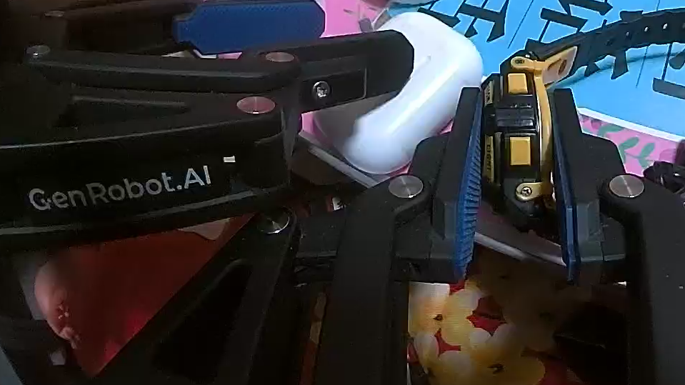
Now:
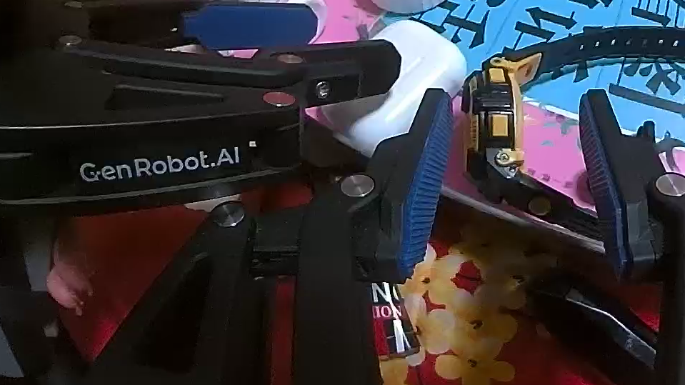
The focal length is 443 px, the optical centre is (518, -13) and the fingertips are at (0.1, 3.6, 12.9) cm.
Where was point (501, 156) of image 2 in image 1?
[523, 190]
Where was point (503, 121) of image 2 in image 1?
[524, 146]
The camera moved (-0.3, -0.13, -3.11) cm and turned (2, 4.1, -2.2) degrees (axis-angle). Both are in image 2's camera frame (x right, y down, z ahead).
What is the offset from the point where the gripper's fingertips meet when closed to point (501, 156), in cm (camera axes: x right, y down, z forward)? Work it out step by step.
In image 1: (523, 190)
Lens distortion: significant, but it mostly cancels in the depth
With the camera's turn undone = (523, 190) rotated by (-2, -4.1, 2.2) degrees = (483, 209)
Disparity in y = 209 − 156 = 53 px
Pixels from centre = 209 − (-13) = 222 px
Depth = (focal length × move down − pixels from centre × move ahead) ÷ disparity = (443 × (-0.13) − 222 × (-3.11)) ÷ 53 = (-57.59 − (-690.42)) ÷ 53 = 632.83 ÷ 53 = 11.9 cm
Right of the camera ≈ -0.5 cm
Down from the camera ≈ 4.8 cm
Offset = (right, down, depth) − fingertips = (-0.5, 4.8, 11.9) − (0.1, 3.6, 12.9) = (-0.6, 1.2, -1.0) cm
Between the fingers? yes
